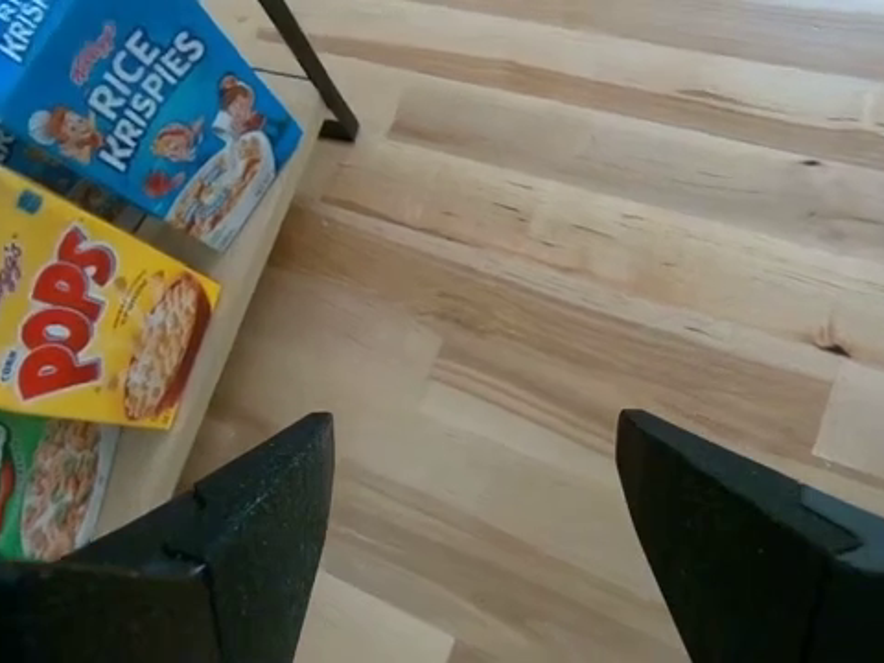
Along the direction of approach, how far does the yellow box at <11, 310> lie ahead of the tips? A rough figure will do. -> about 8 centimeters
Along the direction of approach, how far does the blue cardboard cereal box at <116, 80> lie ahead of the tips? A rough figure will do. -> about 12 centimeters
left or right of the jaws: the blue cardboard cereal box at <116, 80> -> left
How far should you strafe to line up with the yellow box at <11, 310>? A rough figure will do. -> left by 14 centimeters
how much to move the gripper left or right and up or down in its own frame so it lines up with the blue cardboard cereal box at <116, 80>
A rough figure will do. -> left by 12 centimeters; up by 6 centimeters
